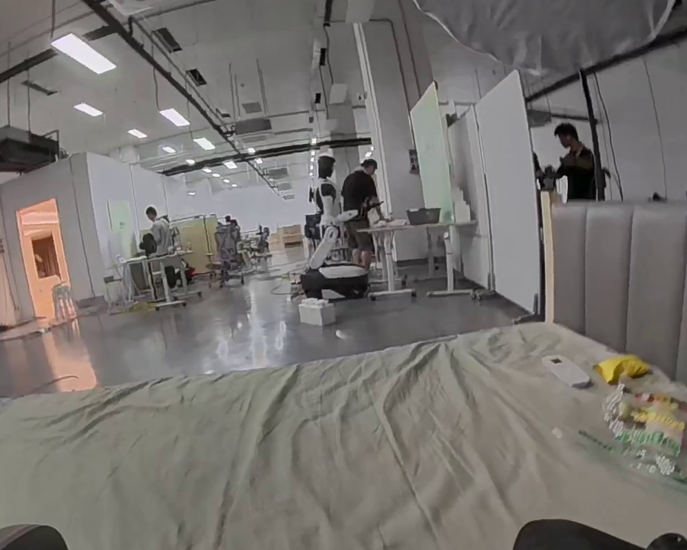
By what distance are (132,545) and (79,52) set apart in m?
5.120

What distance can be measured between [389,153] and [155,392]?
18.408 ft

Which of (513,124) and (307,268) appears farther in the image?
(307,268)

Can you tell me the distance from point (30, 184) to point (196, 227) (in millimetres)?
3551

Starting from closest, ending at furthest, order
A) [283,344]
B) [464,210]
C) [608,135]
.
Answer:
1. [283,344]
2. [464,210]
3. [608,135]

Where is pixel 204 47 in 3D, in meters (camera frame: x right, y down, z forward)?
(-2.420, -4.393, 6.362)

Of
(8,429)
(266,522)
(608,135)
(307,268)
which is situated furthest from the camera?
(608,135)

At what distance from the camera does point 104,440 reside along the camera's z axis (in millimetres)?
634

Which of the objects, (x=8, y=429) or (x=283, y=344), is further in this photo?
(x=283, y=344)

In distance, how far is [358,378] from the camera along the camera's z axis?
85.8 centimetres

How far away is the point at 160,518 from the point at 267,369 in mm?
563

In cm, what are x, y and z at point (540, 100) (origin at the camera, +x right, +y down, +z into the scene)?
(491.6, -445.5, 853.0)

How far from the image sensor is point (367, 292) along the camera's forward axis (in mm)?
4213

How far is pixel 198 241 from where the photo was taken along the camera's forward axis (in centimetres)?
669.2

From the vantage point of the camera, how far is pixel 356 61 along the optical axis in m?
6.703

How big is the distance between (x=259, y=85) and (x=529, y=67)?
25.157ft

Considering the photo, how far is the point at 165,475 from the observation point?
0.520 m

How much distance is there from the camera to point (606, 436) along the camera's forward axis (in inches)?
19.20

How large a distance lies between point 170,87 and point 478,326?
683.6 centimetres

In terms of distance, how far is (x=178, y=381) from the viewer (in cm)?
93.9

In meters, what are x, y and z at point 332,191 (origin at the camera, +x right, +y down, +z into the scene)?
(-0.109, -0.898, 4.172)

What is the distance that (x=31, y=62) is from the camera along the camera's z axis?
3474 millimetres

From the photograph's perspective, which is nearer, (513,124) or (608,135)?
(513,124)
